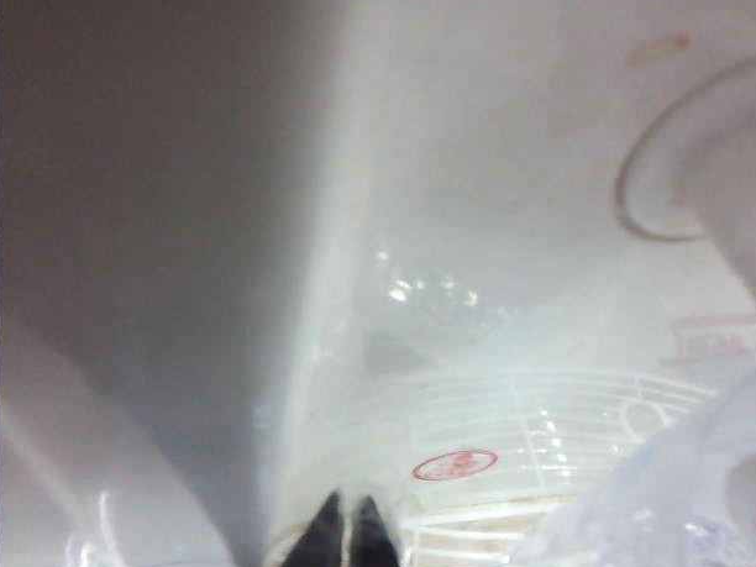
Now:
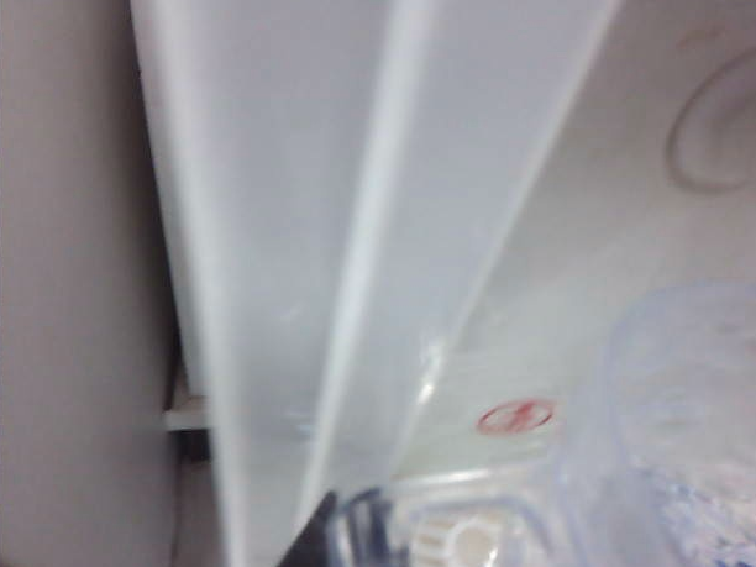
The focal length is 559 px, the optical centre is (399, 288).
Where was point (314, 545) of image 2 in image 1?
on the gripper
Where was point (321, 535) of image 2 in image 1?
on the gripper
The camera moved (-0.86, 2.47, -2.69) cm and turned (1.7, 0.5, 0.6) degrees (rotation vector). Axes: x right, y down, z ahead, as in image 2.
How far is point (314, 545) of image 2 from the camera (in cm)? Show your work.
In image 1: it moves with the camera, so can't triangulate
Depth ~ 8.1 cm
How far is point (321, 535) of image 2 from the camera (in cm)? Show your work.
In image 1: it moves with the camera, so can't triangulate
Depth ~ 8.3 cm
